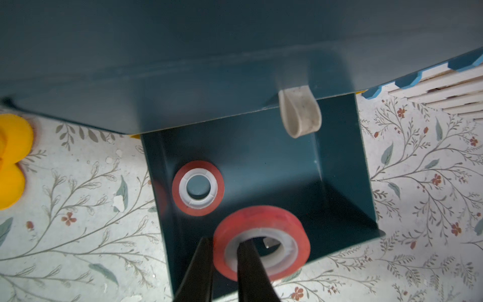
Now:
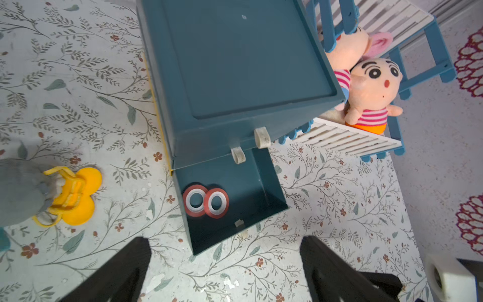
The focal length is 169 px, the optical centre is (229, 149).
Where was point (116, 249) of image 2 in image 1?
[65, 252]
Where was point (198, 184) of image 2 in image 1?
[205, 160]
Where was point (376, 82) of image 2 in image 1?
out of view
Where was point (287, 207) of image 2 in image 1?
[376, 230]
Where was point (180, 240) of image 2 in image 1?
hidden
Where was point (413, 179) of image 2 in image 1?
out of view
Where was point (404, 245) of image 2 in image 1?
out of view
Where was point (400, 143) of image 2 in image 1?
out of view
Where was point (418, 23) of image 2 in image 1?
out of view
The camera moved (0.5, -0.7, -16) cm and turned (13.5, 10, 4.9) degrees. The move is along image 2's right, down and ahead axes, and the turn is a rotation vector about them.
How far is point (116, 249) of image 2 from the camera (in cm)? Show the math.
In image 1: (65, 252)
Lens distortion: small, but non-square pixels can throw off triangulation
Depth by eye ≈ 26.6 cm
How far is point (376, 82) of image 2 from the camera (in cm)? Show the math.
In image 1: out of view, so can't triangulate
Depth by eye ≈ 36.9 cm
